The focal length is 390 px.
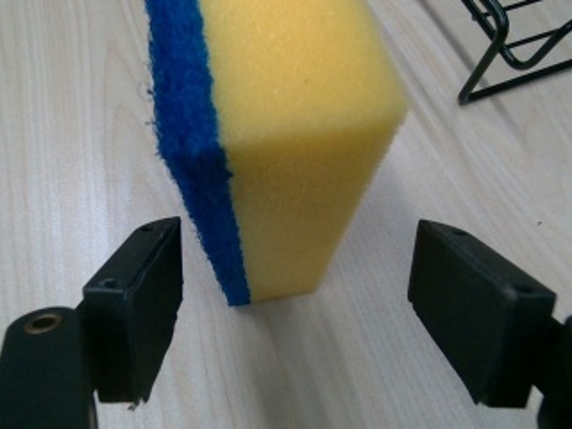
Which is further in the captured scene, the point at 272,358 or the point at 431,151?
the point at 431,151

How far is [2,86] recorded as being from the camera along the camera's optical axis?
7.41 inches

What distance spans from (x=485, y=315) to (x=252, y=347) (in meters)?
0.090

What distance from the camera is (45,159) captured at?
17.3 cm

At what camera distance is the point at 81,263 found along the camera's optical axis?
0.155 m

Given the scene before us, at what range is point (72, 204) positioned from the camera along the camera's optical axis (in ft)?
0.539

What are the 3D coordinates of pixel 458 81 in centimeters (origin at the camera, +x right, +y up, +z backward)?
(8.3, 6.5, -19.4)

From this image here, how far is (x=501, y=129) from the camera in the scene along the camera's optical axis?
18.4cm

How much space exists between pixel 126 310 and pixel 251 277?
0.051m

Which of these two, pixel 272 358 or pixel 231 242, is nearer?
pixel 231 242

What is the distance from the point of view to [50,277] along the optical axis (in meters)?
0.152

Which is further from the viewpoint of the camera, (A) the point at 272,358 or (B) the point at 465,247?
(A) the point at 272,358

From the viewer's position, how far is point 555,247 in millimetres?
163

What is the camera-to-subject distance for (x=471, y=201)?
0.170m

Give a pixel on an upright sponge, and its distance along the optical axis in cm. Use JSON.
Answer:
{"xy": [283, 134], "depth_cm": 5.2}

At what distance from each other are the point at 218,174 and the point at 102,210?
0.419 feet

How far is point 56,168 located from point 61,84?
49 mm

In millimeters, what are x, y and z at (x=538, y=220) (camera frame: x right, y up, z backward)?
(104, -3, -167)
